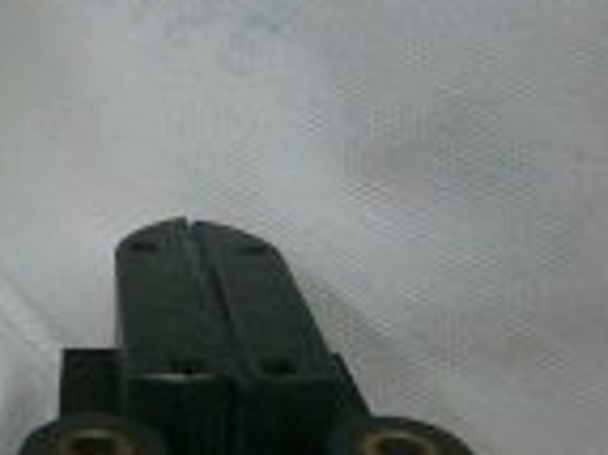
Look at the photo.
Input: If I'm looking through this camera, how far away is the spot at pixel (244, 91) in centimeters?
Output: 12.6 centimetres
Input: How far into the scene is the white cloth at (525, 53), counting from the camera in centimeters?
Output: 12.4 centimetres
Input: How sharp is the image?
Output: Blurry and low resolution.
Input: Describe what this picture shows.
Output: A dark gripper with two fingers close together reaches up from the bottom edge in front of a whitish, textured fabric with a few faint marks near the top.
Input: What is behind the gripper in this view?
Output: A pale, woven-looking fabric surface is behind the gripper.
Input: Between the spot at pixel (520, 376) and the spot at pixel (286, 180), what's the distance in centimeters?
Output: 3.6 centimetres
